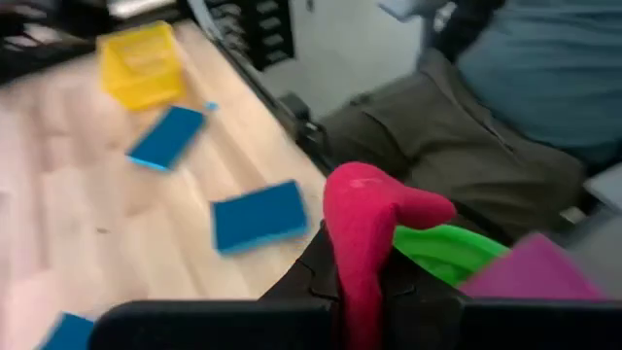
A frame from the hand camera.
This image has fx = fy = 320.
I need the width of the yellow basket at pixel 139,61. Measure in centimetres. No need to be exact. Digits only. 11
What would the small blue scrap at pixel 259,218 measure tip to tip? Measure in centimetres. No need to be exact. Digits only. 10
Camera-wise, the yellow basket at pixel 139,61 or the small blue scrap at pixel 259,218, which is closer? small blue scrap
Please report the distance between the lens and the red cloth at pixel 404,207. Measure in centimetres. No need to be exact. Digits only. 8
